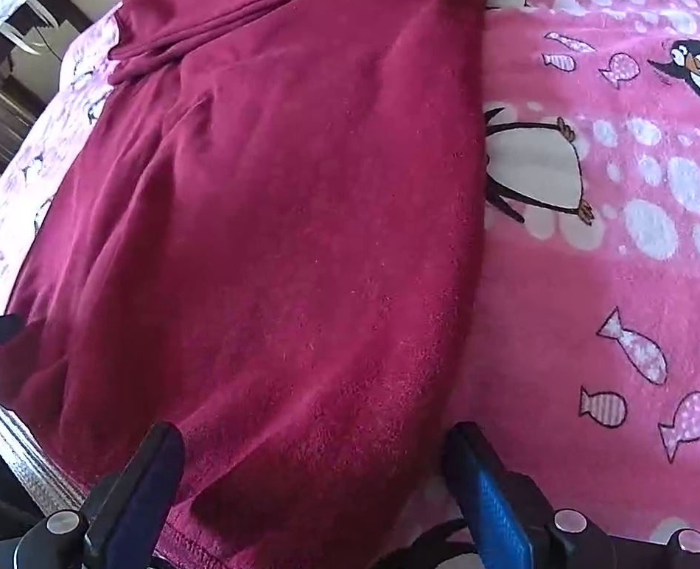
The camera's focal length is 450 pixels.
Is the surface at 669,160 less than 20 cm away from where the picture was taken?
Yes
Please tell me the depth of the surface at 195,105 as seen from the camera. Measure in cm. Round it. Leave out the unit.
26
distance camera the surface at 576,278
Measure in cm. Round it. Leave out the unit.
12
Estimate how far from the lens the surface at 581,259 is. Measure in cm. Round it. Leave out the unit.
12
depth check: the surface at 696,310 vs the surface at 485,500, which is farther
surface at 696,310
